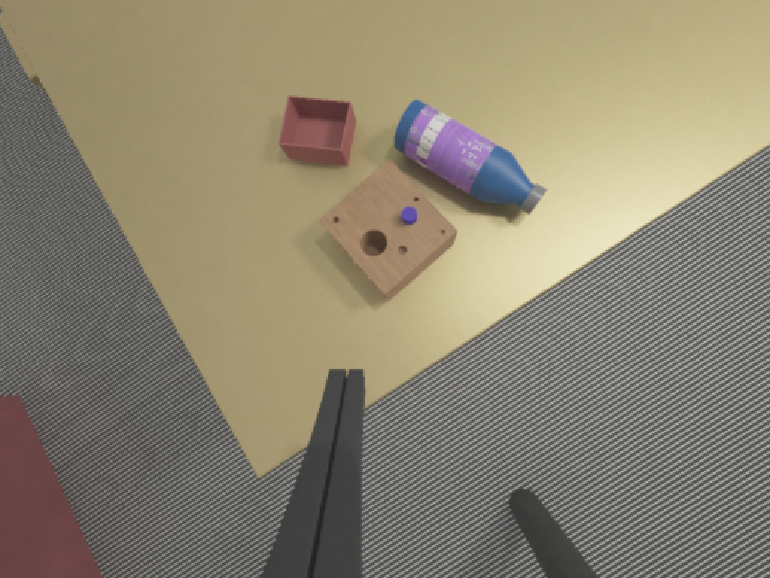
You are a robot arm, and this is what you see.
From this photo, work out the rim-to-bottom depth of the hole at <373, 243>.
roughly 3 cm
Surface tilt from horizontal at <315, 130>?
roughly 0 deg
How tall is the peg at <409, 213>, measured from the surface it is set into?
roughly 1 cm
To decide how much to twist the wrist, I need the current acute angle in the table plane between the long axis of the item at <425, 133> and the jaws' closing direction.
roughly 34 deg
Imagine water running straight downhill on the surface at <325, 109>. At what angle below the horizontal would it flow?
roughly 89 deg
